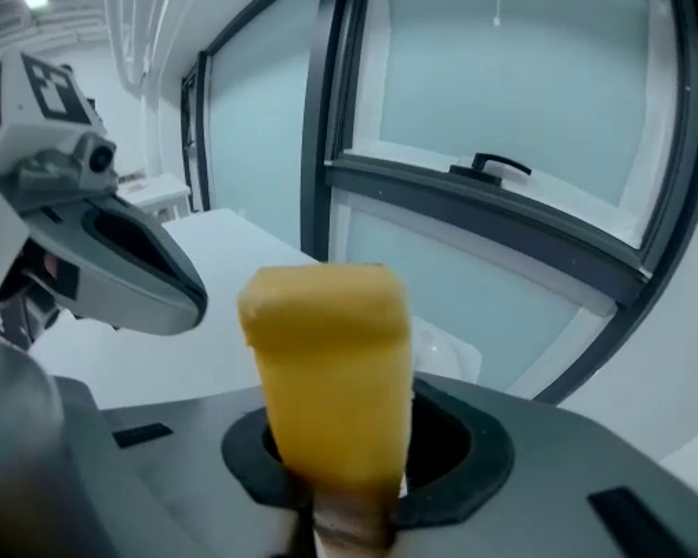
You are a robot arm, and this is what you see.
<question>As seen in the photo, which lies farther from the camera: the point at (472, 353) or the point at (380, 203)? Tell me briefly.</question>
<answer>Looks like the point at (380, 203).</answer>
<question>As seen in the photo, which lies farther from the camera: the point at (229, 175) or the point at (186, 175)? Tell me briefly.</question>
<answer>Looks like the point at (186, 175).</answer>
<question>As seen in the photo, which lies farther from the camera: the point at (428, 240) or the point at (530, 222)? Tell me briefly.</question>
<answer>Looks like the point at (428, 240).</answer>
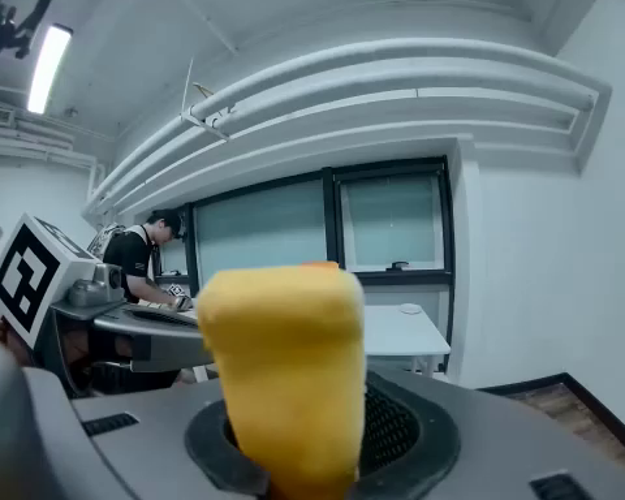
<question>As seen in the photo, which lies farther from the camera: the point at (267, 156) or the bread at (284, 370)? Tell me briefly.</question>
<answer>Looks like the point at (267, 156).</answer>
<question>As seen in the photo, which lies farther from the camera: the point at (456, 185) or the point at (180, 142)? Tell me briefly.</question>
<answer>Looks like the point at (180, 142).</answer>
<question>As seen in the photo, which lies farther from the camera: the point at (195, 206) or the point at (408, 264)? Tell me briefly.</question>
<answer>Looks like the point at (195, 206).</answer>
